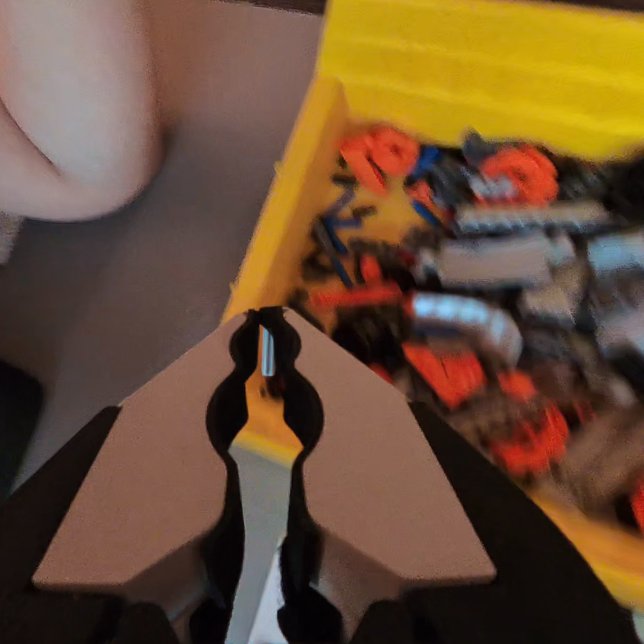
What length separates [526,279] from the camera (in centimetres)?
26.0

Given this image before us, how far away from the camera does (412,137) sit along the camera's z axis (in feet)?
1.022

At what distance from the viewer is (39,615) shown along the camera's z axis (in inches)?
2.13

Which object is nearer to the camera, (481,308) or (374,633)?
(374,633)

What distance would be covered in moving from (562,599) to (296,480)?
0.130 ft

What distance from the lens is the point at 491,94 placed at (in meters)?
0.261

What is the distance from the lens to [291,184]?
0.902 feet

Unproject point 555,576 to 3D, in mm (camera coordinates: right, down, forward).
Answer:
(31, 35, 66)

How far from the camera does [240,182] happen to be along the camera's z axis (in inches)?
13.16

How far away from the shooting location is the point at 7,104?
0.812 ft

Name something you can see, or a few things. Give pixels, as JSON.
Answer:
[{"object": "small grey pin", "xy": [265, 355]}]

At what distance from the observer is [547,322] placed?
254 millimetres

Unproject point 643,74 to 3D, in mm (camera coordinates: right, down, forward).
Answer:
(134, -103, 227)

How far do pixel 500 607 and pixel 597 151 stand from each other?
274mm

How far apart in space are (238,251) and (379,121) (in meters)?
0.119

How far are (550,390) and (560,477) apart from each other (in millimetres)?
43
